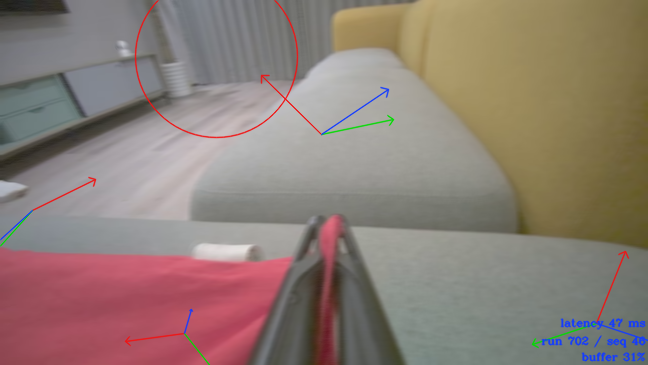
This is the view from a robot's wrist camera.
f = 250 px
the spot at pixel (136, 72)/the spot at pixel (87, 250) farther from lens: The spot at pixel (136, 72).
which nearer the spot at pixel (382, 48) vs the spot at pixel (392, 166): The spot at pixel (392, 166).
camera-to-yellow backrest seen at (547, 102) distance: 0.352m.
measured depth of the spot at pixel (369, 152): 0.428m.
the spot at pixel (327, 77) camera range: 0.996m.
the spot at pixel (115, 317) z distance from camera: 0.167m.
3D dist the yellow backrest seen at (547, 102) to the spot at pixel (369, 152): 0.267m.
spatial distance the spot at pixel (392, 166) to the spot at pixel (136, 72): 2.750m.
